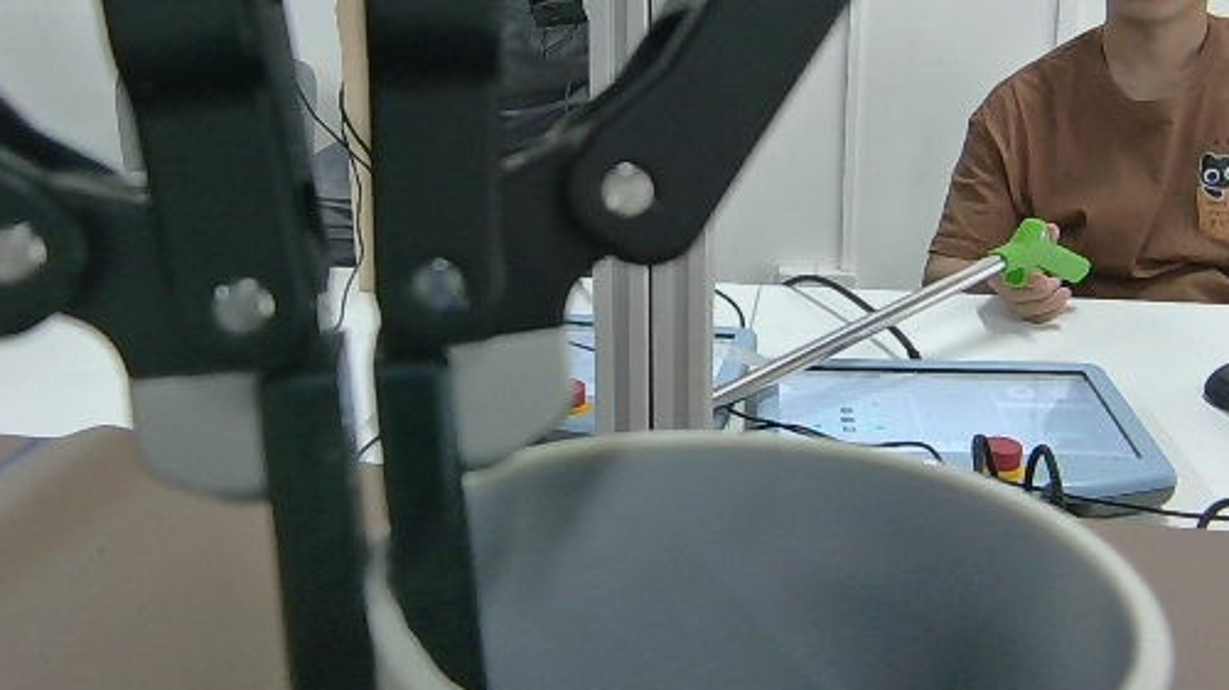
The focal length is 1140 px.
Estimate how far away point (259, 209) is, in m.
0.10
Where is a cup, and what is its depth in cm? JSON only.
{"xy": [731, 620], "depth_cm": 15.9}
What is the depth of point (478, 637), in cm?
12.2
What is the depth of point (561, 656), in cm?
15.4
